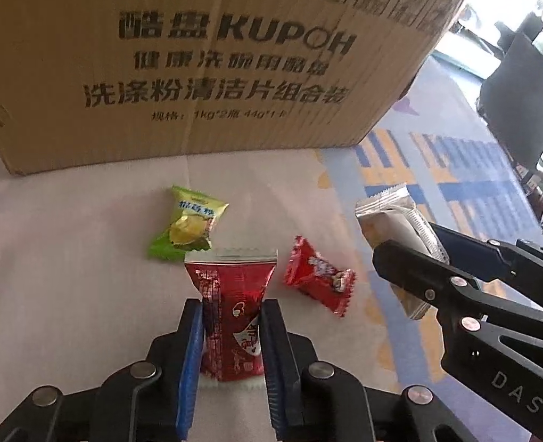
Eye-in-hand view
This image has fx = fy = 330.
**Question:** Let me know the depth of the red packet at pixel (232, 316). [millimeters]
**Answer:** Looks like 114 millimeters.

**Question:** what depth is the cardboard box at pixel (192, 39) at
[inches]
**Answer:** 4.3 inches, roughly.

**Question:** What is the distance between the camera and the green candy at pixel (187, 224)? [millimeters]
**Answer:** Looks like 146 millimeters.

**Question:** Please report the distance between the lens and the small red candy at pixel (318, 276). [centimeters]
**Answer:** Roughly 15.6 centimeters.

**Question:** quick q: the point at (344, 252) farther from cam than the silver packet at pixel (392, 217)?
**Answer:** yes

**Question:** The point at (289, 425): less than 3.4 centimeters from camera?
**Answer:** no

